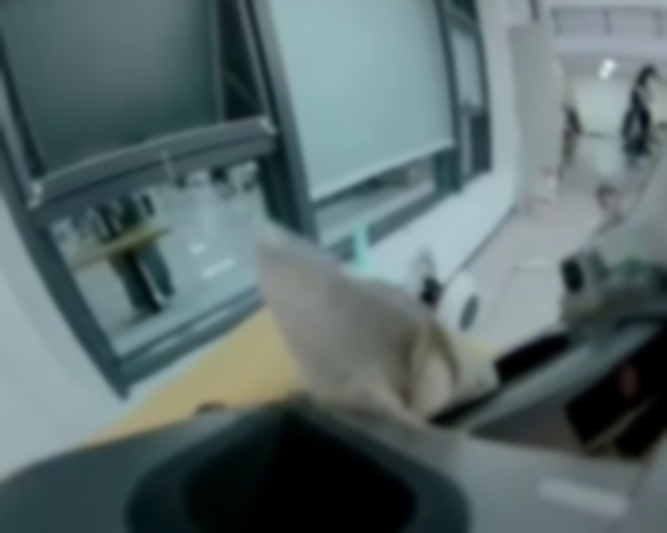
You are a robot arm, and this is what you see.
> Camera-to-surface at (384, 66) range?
4.7 ft, roughly.
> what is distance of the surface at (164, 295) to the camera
Close to 6.1 ft.
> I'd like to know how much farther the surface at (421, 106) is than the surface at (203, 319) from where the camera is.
2.4 ft more distance.
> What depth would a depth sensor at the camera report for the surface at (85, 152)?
2.4 ft.
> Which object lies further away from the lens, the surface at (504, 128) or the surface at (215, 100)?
Looks like the surface at (504, 128).
